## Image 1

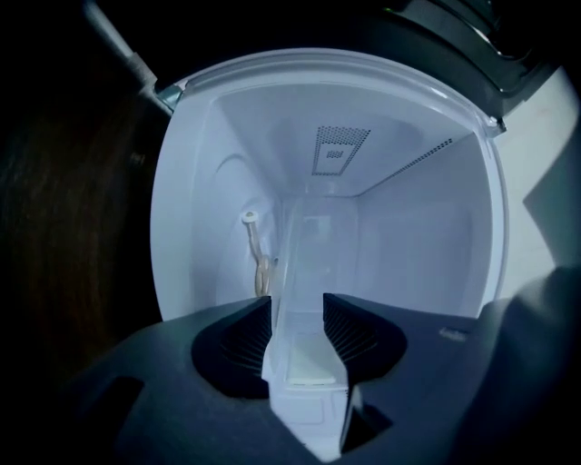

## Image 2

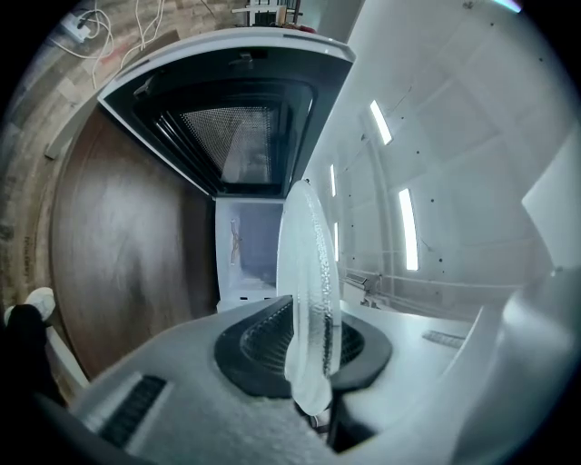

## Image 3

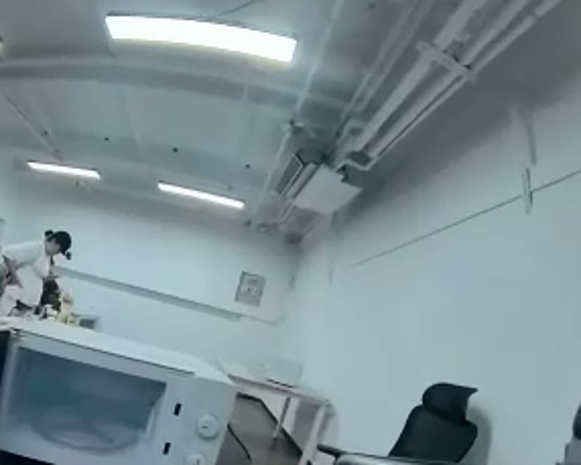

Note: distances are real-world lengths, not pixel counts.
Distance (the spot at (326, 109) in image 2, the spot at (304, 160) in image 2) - 0.092 metres
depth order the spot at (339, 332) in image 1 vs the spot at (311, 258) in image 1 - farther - the spot at (311, 258) in image 1
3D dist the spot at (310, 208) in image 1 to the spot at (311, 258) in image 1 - 0.112 metres
